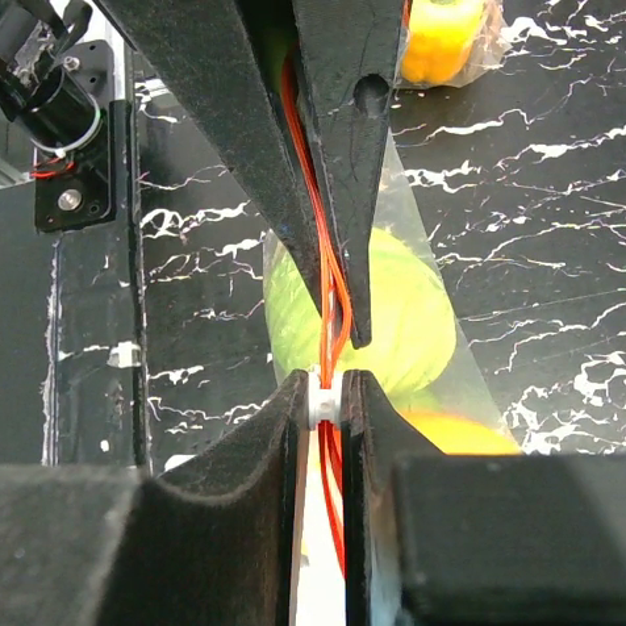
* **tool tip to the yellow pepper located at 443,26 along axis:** 0.317 m
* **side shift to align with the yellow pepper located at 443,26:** right by 0.075 m
